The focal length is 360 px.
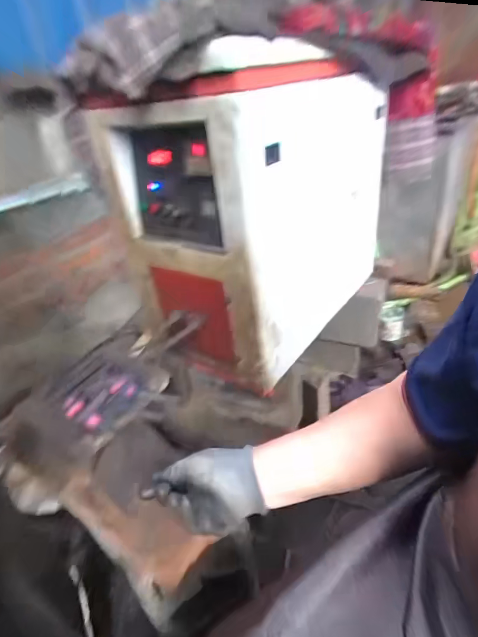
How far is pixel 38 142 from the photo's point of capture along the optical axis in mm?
1459

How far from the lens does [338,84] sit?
2.009 feet

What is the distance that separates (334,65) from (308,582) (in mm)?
716

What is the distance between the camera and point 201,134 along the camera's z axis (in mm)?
525

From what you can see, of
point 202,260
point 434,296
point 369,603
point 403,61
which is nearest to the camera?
point 369,603

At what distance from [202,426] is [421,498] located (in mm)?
447

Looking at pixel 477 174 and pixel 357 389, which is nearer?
pixel 357 389

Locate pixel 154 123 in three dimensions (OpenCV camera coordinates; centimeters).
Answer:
(-12.5, -28.9, 53.6)

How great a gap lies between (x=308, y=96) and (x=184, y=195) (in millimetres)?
251

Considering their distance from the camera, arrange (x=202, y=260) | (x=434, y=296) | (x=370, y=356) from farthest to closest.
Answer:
(x=434, y=296) → (x=370, y=356) → (x=202, y=260)

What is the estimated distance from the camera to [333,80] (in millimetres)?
588

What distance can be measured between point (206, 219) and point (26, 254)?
872 millimetres

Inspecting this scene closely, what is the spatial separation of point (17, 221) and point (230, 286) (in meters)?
0.856

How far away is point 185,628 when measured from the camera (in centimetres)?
62.8

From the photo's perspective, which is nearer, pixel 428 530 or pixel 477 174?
pixel 428 530

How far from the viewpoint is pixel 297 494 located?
1.256 ft

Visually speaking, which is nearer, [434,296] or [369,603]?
[369,603]

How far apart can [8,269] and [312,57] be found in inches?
43.94

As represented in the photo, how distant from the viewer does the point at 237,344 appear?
687mm

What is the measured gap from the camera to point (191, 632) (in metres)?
0.633

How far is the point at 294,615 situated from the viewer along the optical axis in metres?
0.329

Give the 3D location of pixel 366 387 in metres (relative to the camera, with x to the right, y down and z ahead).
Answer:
(0.407, 0.222, 1.156)

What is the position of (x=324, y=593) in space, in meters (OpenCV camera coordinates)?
(0.080, 0.258, 0.338)
